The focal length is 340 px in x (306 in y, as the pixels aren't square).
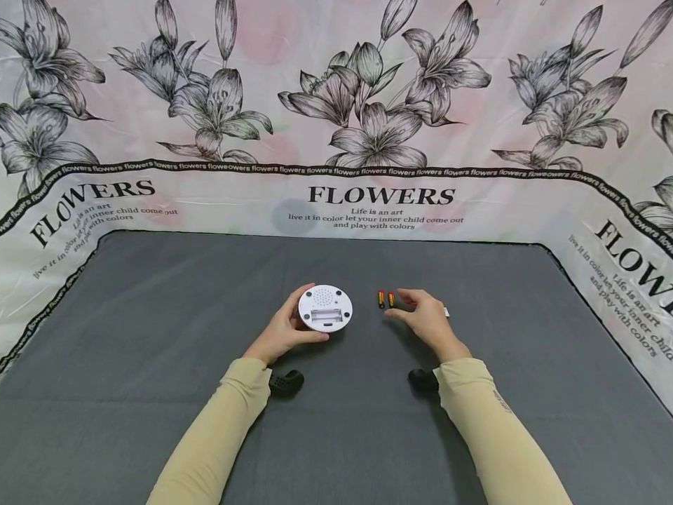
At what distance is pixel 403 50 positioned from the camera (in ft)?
1.766

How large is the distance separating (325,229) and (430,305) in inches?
12.66

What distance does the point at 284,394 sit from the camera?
497 millimetres

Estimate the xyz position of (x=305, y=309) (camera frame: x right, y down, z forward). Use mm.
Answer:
(-52, 102, 555)

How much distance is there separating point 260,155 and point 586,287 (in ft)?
2.309

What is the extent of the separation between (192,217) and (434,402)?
621 mm

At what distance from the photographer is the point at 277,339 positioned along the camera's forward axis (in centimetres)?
51.0

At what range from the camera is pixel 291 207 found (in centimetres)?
73.6

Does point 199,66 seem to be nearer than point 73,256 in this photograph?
Yes

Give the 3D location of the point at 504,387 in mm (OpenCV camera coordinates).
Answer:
(263, 236, 561)

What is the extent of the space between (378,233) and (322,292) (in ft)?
0.937

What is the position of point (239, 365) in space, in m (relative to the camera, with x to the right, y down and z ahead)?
(-0.138, 0.177, 0.473)

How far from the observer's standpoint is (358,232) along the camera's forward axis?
0.795 metres

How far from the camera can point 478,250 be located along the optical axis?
2.692ft

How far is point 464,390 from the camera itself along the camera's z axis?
444mm

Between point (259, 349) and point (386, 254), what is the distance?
0.397m

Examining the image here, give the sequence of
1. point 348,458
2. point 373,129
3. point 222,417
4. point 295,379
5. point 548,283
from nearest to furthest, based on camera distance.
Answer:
point 222,417
point 348,458
point 295,379
point 373,129
point 548,283

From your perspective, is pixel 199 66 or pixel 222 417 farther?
pixel 199 66

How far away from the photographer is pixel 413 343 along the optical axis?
59.5 cm

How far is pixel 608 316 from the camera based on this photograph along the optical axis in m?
0.663

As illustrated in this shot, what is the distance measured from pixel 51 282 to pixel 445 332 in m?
0.682

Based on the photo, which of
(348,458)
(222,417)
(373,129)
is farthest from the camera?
(373,129)

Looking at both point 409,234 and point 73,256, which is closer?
point 73,256
